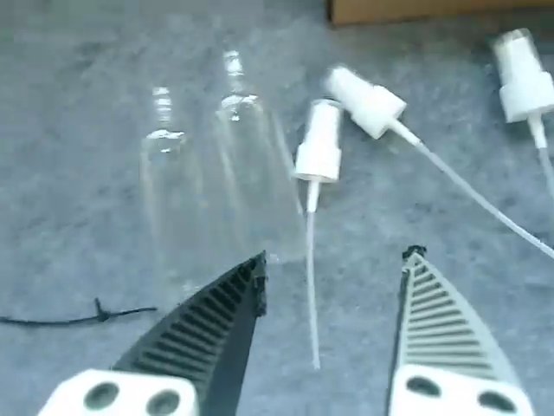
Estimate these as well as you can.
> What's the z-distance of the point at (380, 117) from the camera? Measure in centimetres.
19.6 cm
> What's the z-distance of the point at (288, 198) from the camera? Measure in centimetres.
21.8 cm
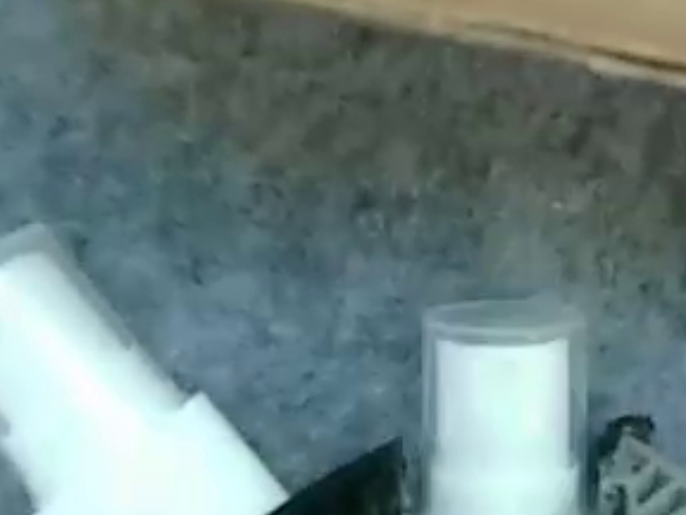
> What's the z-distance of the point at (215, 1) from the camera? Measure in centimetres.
12.0 cm
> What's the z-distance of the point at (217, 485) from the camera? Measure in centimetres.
11.3 cm
